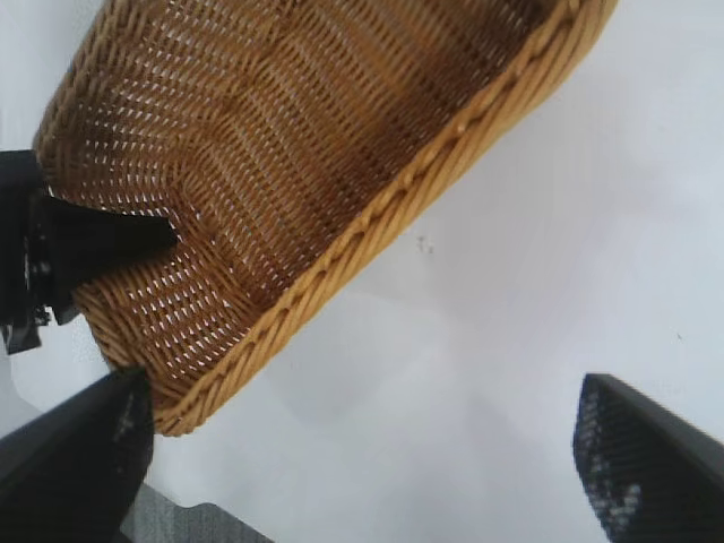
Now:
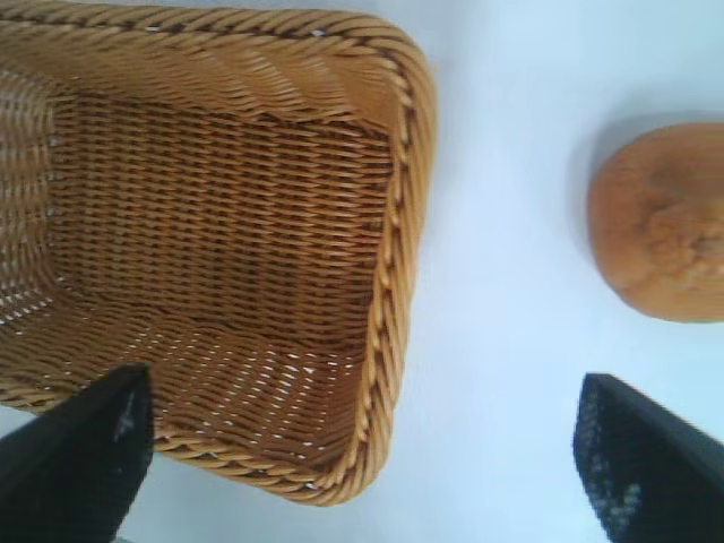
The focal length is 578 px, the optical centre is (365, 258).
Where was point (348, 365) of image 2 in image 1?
hidden
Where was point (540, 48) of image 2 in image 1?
out of view
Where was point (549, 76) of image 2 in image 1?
out of view
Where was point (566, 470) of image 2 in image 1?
out of view
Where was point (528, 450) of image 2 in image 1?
out of view
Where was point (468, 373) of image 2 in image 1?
out of view
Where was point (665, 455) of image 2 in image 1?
on the gripper
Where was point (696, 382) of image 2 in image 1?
out of view
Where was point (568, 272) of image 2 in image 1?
out of view
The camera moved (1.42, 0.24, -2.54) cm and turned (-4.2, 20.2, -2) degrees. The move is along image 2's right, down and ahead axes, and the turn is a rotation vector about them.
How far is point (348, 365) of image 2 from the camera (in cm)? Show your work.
Same point in image 1: hidden, so can't triangulate
Depth by eye ≈ 31.1 cm
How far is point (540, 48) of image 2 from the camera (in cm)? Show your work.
Same point in image 1: out of view, so can't triangulate
Depth by eye ≈ 27.3 cm
